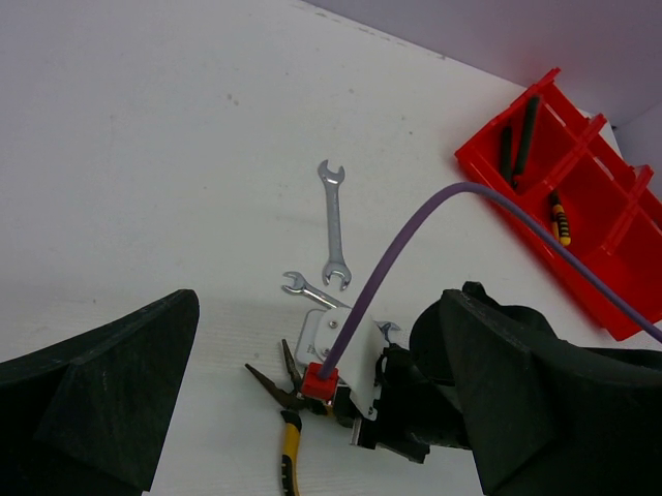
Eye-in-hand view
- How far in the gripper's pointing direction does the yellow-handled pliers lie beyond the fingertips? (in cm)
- 5.1 centimetres
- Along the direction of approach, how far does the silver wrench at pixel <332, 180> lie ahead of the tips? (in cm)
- 30.6 centimetres
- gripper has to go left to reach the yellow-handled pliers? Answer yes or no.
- Yes
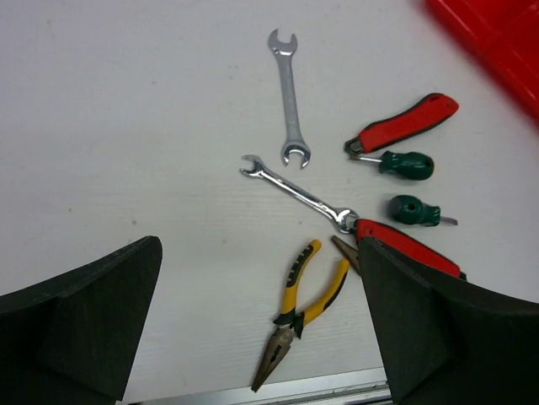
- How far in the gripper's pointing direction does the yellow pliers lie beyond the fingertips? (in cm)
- 3.8 centimetres
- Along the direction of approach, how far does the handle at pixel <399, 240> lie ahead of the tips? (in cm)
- 11.7 centimetres
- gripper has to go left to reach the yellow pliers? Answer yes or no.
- No
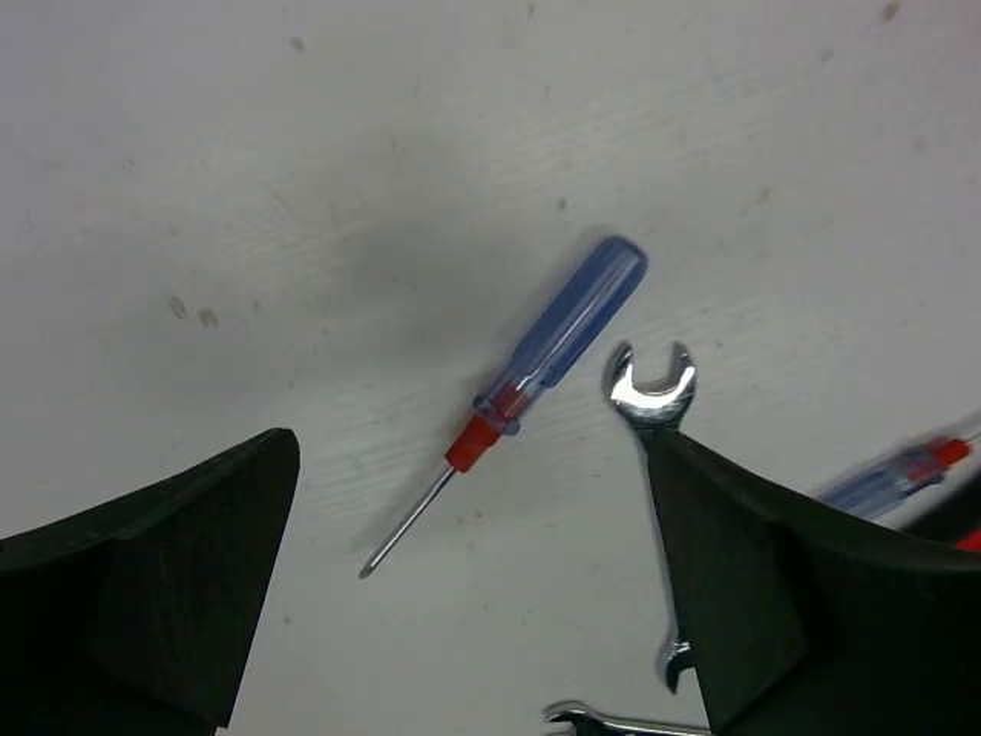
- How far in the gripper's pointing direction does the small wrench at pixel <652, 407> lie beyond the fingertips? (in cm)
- 4.9 centimetres
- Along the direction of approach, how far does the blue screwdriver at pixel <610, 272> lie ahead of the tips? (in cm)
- 6.7 centimetres
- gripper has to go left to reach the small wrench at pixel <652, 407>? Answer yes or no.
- No
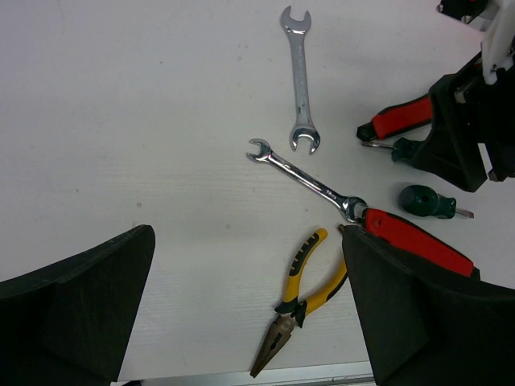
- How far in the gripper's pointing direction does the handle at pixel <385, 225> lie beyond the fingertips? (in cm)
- 10.1 centimetres
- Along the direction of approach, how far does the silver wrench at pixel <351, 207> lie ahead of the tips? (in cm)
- 12.5 centimetres
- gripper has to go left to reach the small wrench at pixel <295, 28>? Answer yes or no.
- No
